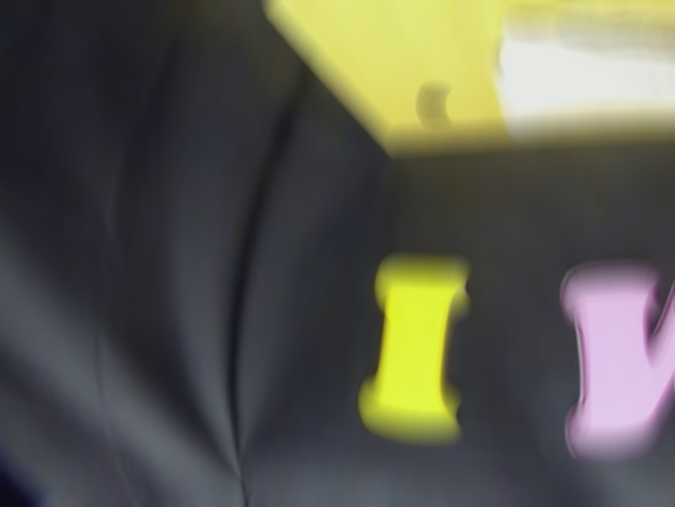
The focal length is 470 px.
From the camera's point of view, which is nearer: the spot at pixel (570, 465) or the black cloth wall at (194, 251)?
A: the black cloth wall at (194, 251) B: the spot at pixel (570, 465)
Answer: B: the spot at pixel (570, 465)
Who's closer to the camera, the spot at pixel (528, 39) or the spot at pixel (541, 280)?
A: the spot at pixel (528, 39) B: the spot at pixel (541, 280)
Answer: A: the spot at pixel (528, 39)
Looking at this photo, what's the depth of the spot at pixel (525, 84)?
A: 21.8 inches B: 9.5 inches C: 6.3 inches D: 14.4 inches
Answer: A: 21.8 inches
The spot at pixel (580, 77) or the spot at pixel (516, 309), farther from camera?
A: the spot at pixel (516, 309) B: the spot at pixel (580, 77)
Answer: A: the spot at pixel (516, 309)
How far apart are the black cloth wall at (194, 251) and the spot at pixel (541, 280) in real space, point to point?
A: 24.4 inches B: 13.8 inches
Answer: A: 24.4 inches
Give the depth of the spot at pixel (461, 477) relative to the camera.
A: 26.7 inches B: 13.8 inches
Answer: A: 26.7 inches
